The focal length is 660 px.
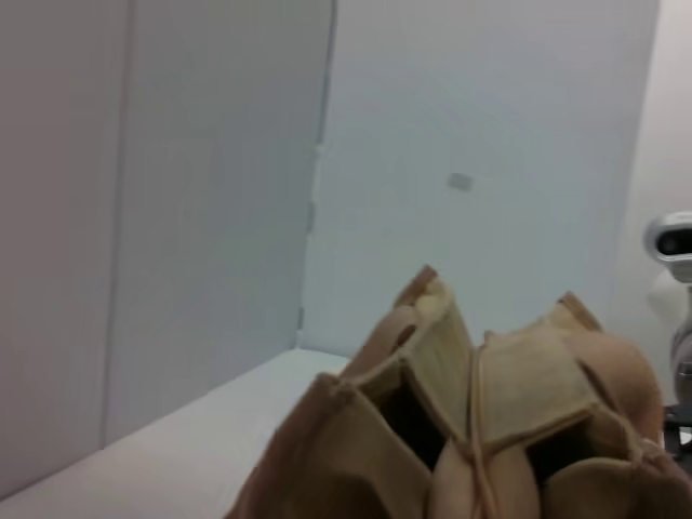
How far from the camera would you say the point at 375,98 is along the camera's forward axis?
894 millimetres

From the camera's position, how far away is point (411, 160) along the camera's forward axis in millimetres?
884

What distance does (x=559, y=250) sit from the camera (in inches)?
32.28

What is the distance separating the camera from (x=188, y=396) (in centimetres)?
66.4

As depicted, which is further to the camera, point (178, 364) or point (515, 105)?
point (515, 105)

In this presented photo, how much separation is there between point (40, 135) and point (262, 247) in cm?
33.0

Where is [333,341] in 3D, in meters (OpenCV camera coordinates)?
(-0.008, 0.114, 0.955)

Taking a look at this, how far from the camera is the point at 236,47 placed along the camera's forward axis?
631 mm

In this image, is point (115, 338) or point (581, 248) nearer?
point (115, 338)

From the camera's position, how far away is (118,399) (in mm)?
569

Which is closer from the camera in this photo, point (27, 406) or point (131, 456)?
point (27, 406)

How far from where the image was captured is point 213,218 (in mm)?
649

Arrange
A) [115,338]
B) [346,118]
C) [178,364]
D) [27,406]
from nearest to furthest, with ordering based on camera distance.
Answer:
[27,406]
[115,338]
[178,364]
[346,118]

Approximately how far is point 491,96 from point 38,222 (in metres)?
0.577

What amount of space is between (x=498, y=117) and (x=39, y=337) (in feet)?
1.956

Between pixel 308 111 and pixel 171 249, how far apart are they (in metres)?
0.281

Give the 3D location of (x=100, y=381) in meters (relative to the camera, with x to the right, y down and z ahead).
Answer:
(-0.195, 0.097, 0.543)

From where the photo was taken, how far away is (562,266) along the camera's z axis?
2.692 feet

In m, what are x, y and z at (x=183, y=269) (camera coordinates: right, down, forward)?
(-0.146, 0.007, 0.620)

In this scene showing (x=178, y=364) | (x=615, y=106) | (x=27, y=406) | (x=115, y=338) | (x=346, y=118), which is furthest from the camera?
(x=346, y=118)

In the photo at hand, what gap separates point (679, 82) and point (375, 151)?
118.4 centimetres

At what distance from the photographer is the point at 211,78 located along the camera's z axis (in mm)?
605

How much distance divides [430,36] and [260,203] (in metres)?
0.333
